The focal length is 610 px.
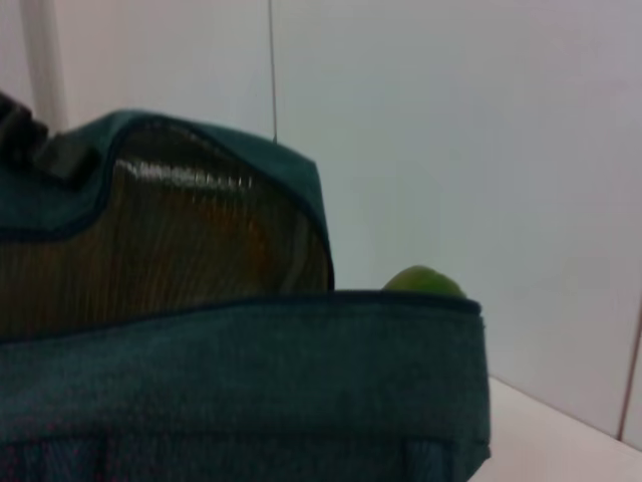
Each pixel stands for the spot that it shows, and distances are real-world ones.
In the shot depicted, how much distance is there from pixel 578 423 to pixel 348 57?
1.069ft

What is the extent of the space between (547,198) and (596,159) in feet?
0.134

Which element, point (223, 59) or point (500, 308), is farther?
point (223, 59)

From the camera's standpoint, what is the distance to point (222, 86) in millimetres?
654

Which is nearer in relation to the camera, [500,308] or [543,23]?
[543,23]

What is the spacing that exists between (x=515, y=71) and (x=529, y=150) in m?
0.051

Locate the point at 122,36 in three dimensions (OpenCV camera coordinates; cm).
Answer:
(-28.3, -28.6, 84.9)

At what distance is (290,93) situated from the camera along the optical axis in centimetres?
56.5

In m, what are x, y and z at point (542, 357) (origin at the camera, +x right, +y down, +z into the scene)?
(0.152, 0.081, 0.434)

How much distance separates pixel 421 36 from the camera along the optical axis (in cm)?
43.9

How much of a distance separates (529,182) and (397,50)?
0.467 feet

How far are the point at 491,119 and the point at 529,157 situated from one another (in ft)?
0.122

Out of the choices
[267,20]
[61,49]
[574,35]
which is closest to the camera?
[574,35]

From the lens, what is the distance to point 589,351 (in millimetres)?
405

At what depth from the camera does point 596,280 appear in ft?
1.270

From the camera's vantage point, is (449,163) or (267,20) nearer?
(449,163)

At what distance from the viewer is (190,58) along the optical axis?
2.295ft

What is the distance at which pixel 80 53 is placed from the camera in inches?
40.36

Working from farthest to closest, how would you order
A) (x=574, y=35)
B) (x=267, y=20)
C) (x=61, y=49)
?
(x=61, y=49) → (x=267, y=20) → (x=574, y=35)

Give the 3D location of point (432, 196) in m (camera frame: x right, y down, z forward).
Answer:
(0.081, -0.036, 0.467)

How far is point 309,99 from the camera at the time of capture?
546mm

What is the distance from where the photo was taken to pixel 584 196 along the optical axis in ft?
1.242

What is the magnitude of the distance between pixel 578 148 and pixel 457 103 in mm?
92
